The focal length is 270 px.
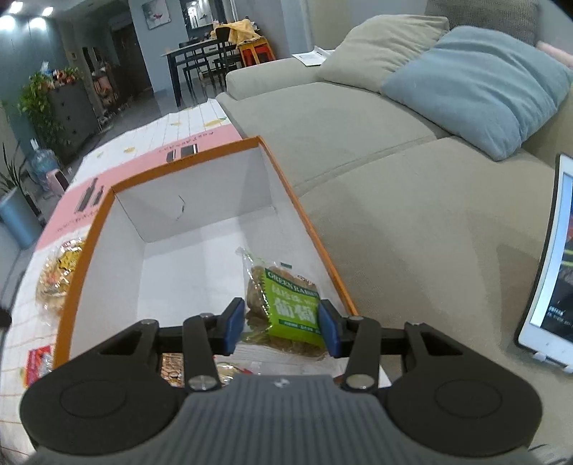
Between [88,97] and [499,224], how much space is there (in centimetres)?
445.4

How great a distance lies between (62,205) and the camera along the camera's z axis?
58.4 centimetres

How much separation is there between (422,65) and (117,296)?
812 mm

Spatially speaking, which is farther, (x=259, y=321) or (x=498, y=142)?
(x=498, y=142)

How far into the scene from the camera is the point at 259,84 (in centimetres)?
97.2

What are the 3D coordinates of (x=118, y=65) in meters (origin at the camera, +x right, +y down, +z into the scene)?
(-3.245, -3.492, 3.700)

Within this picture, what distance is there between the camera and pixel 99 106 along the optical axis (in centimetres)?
330.1

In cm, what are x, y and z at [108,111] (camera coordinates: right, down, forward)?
(-304.0, -227.2, 354.6)

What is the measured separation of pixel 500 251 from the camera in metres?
0.253

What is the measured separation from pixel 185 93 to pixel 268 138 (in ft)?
11.687

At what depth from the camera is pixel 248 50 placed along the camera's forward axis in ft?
7.368

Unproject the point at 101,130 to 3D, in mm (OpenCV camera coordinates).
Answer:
(-2672, -1639, 3038)

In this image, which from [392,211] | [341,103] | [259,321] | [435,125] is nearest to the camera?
[259,321]

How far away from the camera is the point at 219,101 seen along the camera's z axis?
3.252 feet

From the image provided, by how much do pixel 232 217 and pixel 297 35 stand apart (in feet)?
8.195

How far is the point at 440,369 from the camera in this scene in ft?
0.183

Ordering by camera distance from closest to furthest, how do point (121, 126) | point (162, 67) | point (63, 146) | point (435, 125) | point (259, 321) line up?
point (259, 321), point (435, 125), point (63, 146), point (121, 126), point (162, 67)

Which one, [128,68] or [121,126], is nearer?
[121,126]

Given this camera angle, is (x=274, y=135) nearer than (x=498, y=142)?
No

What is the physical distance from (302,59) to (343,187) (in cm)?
100.4

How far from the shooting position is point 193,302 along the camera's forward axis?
0.965 ft

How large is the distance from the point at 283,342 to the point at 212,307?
0.183 meters

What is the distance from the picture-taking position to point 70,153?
2.212 metres
